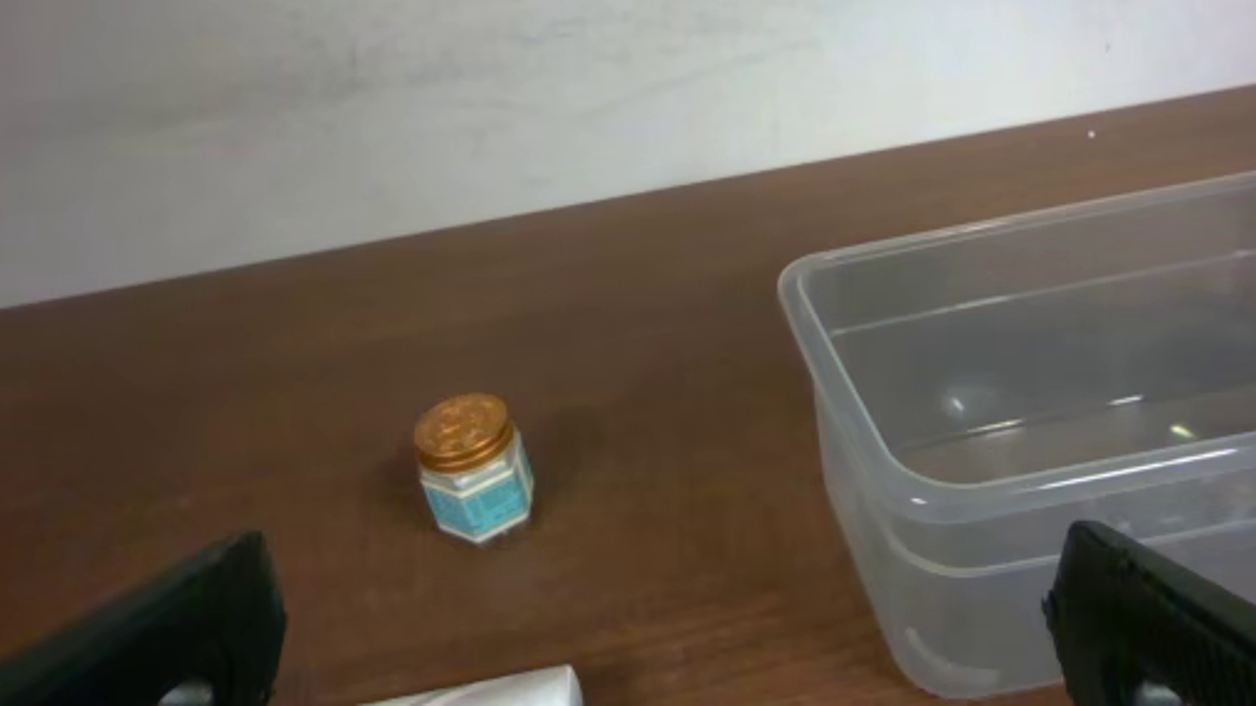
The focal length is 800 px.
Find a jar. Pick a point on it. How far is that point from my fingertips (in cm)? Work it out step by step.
Where the fingertips would meet: at (666, 569), depth ≈ 9.5 cm
Jar: at (477, 477), depth ≈ 31.5 cm
Forward = object depth - fingertip depth = 31.5 - 9.5 = 22.0 cm
Right of the fingertips ≈ -7.6 cm
Down from the fingertips ≈ 4.2 cm
Straight-line distance = √(forward² + right² + down²) = √(22.0² + (-7.6)² + 4.2²) = 23.7 cm
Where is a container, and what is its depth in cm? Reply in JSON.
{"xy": [1052, 354], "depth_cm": 33.3}
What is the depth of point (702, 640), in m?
0.28
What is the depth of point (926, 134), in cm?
63.0
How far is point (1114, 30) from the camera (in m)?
0.61
